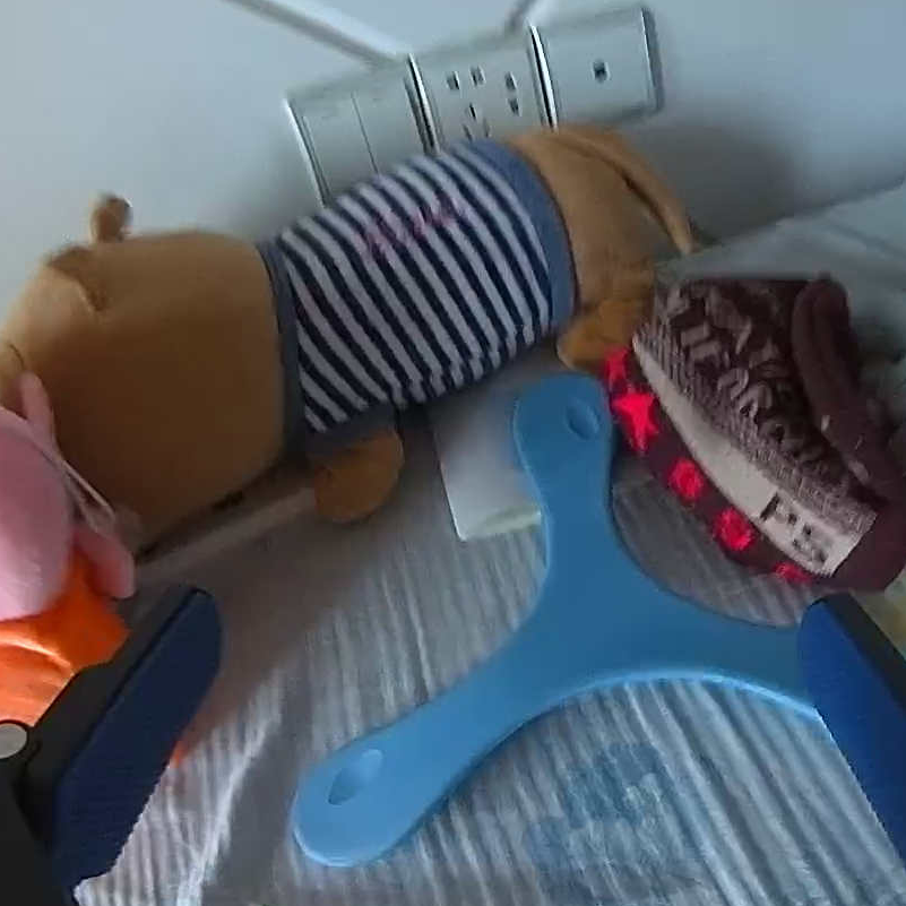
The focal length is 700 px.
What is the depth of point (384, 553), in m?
0.350
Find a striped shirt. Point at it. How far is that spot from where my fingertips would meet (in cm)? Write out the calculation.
Where the fingertips would meet: at (500, 572), depth ≈ 13.1 cm
Striped shirt: at (438, 268), depth ≈ 34.6 cm
Ahead = object depth - fingertip depth = 34.6 - 13.1 = 21.5 cm
Right of the fingertips ≈ -3.2 cm
Down from the fingertips ≈ -9.7 cm
Distance = sqrt(ahead^2 + right^2 + down^2) = sqrt(21.5^2 + (-3.2)^2 + (-9.7)^2) = 23.8 cm
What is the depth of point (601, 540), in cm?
31.7
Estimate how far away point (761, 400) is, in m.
0.299
